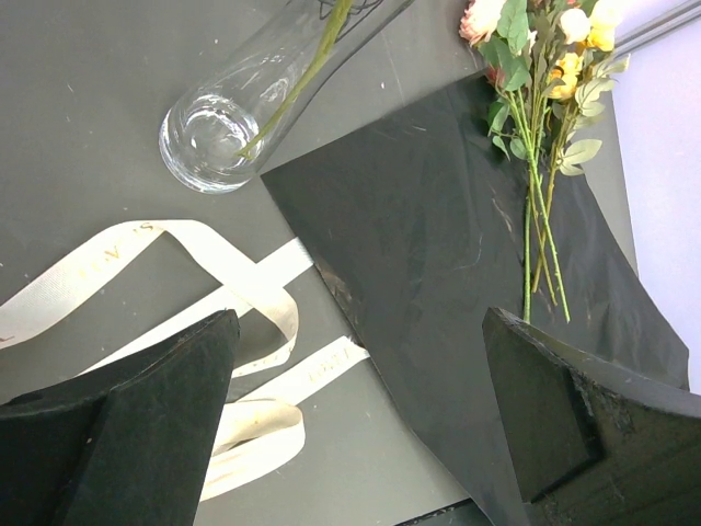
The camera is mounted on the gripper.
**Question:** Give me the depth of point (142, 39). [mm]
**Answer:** Looks like 288 mm.

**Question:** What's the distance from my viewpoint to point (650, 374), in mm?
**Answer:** Maybe 637 mm.

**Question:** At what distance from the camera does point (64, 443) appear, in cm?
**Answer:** Estimated at 6.4 cm.

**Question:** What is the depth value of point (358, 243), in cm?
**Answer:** Point (358, 243) sits about 37.1 cm away.

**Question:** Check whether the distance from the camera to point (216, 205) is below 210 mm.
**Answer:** No

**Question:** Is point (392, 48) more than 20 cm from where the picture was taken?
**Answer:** Yes

